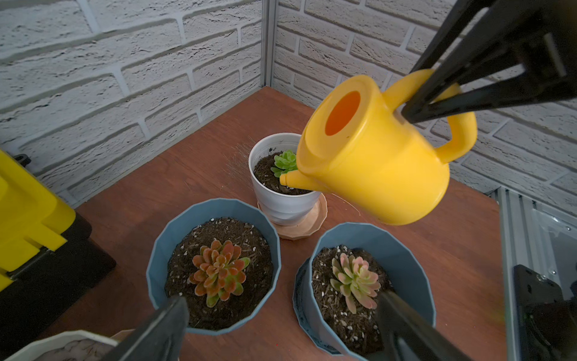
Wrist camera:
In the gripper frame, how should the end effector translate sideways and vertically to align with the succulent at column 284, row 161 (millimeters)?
Shift 1mm right and 31mm down.

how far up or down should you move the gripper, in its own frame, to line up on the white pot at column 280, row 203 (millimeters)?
Move the gripper 72mm down.

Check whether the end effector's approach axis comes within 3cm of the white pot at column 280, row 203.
No.

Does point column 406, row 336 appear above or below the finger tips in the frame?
Point column 406, row 336 appears below the finger tips in the frame.

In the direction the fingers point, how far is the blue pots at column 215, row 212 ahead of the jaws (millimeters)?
About 178mm.

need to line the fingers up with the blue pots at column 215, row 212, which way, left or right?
Pretty sure it's left.

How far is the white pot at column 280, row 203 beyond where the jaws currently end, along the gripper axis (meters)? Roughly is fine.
The white pot at column 280, row 203 is 0.20m ahead.

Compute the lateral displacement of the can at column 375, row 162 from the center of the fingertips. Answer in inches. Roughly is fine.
That's 3in right.

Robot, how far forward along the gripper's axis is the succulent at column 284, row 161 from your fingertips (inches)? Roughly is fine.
About 10in along the axis.

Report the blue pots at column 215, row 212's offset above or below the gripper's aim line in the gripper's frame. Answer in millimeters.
Shift 73mm down.

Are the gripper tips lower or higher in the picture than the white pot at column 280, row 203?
In the picture, the gripper tips appear lower than the white pot at column 280, row 203.

